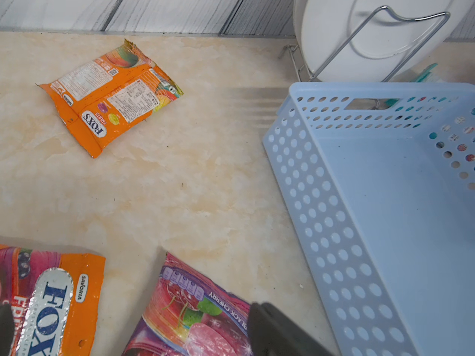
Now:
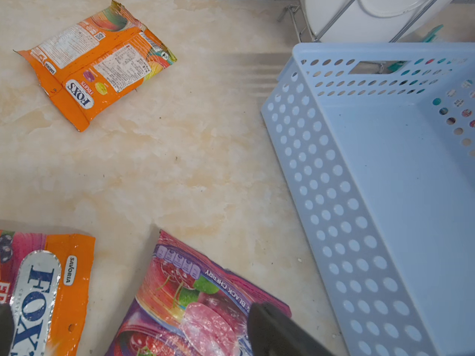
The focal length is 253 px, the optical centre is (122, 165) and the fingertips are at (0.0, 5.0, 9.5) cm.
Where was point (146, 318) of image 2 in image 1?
[152, 336]
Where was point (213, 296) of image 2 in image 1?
[217, 317]
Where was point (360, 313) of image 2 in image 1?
[359, 340]
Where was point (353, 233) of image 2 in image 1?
[349, 261]
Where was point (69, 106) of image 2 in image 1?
[84, 134]
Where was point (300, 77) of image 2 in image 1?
[297, 113]
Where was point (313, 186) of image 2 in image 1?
[312, 214]
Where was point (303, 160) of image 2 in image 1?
[302, 189]
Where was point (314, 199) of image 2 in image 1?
[313, 227]
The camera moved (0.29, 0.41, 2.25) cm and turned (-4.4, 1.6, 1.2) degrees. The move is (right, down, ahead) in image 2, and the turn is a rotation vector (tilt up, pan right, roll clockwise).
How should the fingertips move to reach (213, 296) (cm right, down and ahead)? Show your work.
Match in image 1: (217, 317)
Lens distortion: small
Corrected for the turn = (217, 317) rotated by (4.4, -1.6, -1.2) degrees = (208, 289)
Disparity in y = 289 − 296 = -7 px, too small to triangulate
Depth by eye ≈ 21.8 cm
Right of the camera ≈ 7.9 cm
Down from the camera ≈ 10.6 cm
From the fingertips = (right, down, depth) − fingertips = (7.9, 10.6, 21.8) − (0.0, 5.0, 9.5) = (7.9, 5.6, 12.3) cm
Between the fingers? no
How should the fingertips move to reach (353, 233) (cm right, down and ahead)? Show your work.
Match in image 1: (349, 261)
Lens distortion: small
Corrected for the turn = (349, 261) rotated by (4.4, -1.6, -1.2) degrees = (333, 233)
Disparity in x = 333 − 353 = -20 px
Pixels from centre = 333 − 122 = 211 px
Depth = (focal length × move right − pixels from centre × move ahead) ÷ disparity = (253 × 0.29 − 211 × 2.25) ÷ (-20) = (73.37 − 474.75) ÷ (-20) = -401.38 ÷ (-20) = 20.1 cm
Right of the camera ≈ 18.4 cm
Down from the camera ≈ 5.0 cm
From the fingertips = (right, down, depth) − fingertips = (18.4, 5.0, 20.1) − (0.0, 5.0, 9.5) = (18.4, 0.0, 10.6) cm
Between the fingers? no
